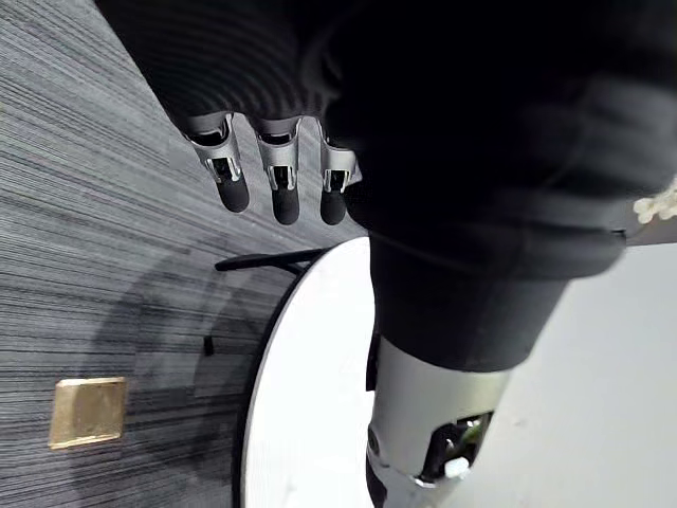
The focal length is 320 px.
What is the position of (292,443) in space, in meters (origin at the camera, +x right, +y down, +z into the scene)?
(-0.067, 0.220, 0.399)

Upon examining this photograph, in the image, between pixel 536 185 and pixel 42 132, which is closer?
pixel 536 185

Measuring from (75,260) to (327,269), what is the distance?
442 millimetres

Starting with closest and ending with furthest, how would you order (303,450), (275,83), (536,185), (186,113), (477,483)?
(536,185)
(275,83)
(186,113)
(303,450)
(477,483)

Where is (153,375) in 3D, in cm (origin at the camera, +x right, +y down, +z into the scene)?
(-38.1, 21.6, 63.7)

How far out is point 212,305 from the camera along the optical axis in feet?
2.428

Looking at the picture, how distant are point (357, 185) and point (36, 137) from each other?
69.7 centimetres

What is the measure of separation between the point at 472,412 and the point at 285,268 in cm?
87.2

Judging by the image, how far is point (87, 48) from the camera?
1.856ft

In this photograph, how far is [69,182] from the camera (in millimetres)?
545

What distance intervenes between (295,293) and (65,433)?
470 millimetres

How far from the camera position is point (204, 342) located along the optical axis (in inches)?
28.44

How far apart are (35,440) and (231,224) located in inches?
20.15

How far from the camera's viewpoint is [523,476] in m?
0.867

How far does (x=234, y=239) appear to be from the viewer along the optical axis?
789 millimetres

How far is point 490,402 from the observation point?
0.066 meters

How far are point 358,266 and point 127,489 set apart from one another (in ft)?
1.938

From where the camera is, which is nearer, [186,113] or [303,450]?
[186,113]

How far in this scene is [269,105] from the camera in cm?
8.2

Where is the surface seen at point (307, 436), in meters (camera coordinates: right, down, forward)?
(-0.051, 0.223, 0.420)

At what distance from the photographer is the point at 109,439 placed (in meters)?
0.574

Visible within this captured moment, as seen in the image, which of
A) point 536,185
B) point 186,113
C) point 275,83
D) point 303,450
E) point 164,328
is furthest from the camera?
point 164,328

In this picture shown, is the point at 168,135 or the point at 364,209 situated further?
the point at 168,135
